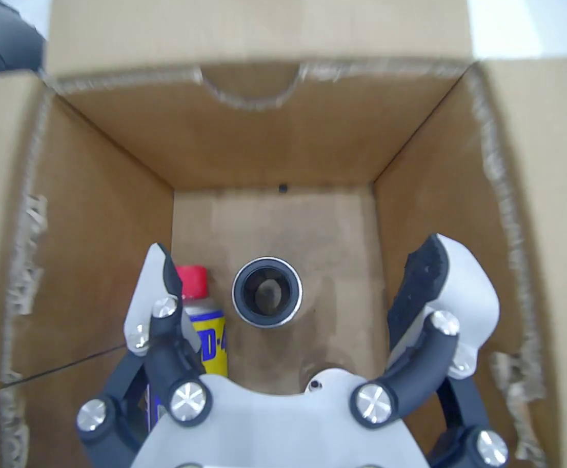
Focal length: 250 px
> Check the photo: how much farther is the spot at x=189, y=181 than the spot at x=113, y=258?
About 2.9 inches
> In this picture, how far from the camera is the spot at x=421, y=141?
About 6.4 inches
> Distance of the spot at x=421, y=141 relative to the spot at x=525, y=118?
About 2.6 inches
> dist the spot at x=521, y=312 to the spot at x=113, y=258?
About 9.2 inches
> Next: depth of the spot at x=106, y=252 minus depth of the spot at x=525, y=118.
About 2.6 inches
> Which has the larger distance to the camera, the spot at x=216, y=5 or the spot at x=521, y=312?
The spot at x=216, y=5
